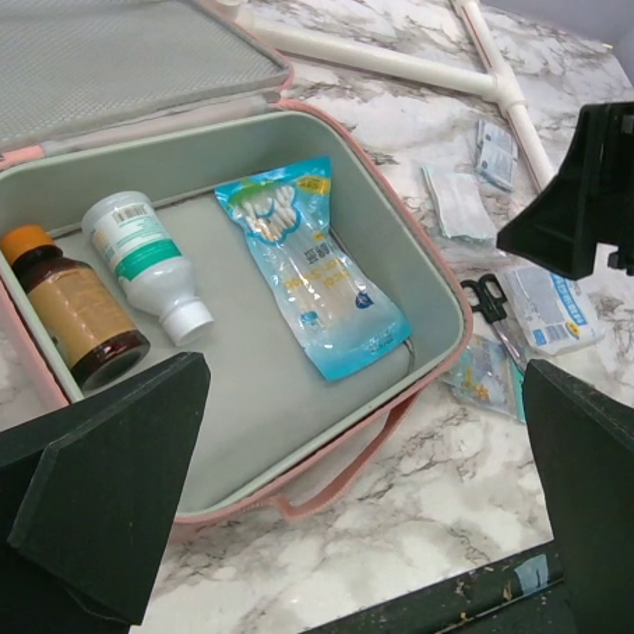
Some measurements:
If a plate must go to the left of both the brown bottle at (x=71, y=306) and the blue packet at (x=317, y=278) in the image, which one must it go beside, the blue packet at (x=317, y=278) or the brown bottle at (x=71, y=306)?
The brown bottle.
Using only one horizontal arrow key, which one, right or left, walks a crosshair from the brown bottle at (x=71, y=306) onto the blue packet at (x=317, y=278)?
Right.
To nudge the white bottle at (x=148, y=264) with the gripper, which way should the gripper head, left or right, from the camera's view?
Left.
